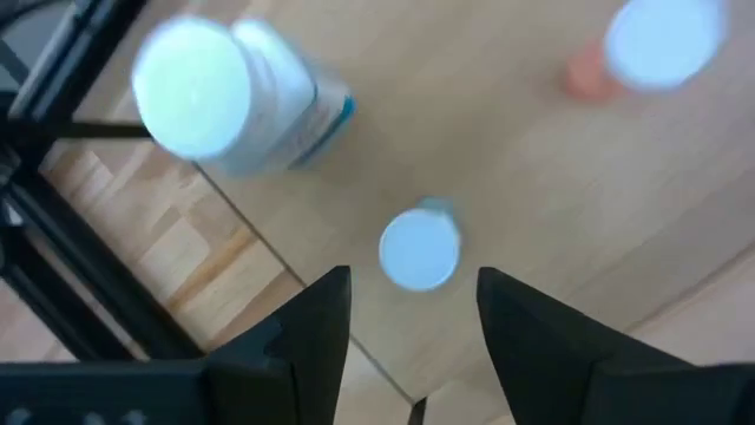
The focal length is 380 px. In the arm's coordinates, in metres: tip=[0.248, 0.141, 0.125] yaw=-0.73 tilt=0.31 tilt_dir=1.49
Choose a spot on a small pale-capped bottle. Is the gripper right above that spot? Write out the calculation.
Small pale-capped bottle: pixel (420, 247)
Going straight down, the gripper lands at: (422, 265)
Gap right in the image ~ 0.000 m
Gap up in the image ~ 0.006 m
Image right, in the arm's axes = (cos(yaw), sin(yaw)) = (cos(-0.73), sin(-0.73)) = (0.745, -0.667)
Image up, in the arm's axes = (-sin(yaw), cos(yaw)) = (0.667, 0.745)
Move = gap right * image right + gap up * image up = 0.000 * (0.745, -0.667) + 0.006 * (0.667, 0.745) = (0.004, 0.004) m
Target = tip + move = (0.248, 0.141) + (0.004, 0.004) = (0.252, 0.145) m
Distance to move = sqrt(0.004**2 + 0.004**2) = 0.006 m
Lined up (within 0.02 m)? 0.006 < 0.02, so yes
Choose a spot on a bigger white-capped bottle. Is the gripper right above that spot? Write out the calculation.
Bigger white-capped bottle: pixel (230, 96)
Going straight down, the gripper lands at: (422, 265)
Gap right in the image ~ -0.053 m
Gap up in the image ~ 0.053 m
Image right, in the arm's axes = (cos(yaw), sin(yaw)) = (cos(-0.73), sin(-0.73)) = (0.745, -0.667)
Image up, in the arm's axes = (-sin(yaw), cos(yaw)) = (0.667, 0.745)
Move = gap right * image right + gap up * image up = -0.053 * (0.745, -0.667) + 0.053 * (0.667, 0.745) = (-0.004, 0.075) m
Target = tip + move = (0.248, 0.141) + (-0.004, 0.075) = (0.244, 0.216) m
Distance to move = sqrt((-0.004)**2 + 0.075**2) = 0.075 m
Lined up (within 0.02 m)? 0.075 >= 0.02, so no
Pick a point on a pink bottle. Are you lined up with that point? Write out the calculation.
Pink bottle: pixel (644, 53)
Going straight down, the gripper lands at: (422, 265)
Gap right in the image ~ 0.063 m
Gap up in the image ~ 0.064 m
Image right, in the arm's axes = (cos(yaw), sin(yaw)) = (cos(-0.73), sin(-0.73)) = (0.745, -0.667)
Image up, in the arm's axes = (-sin(yaw), cos(yaw)) = (0.667, 0.745)
Move = gap right * image right + gap up * image up = 0.063 * (0.745, -0.667) + 0.064 * (0.667, 0.745) = (0.090, 0.006) m
Target = tip + move = (0.248, 0.141) + (0.090, 0.006) = (0.338, 0.147) m
Distance to move = sqrt(0.090**2 + 0.006**2) = 0.090 m
Lined up (within 0.02 m)? 0.090 >= 0.02, so no
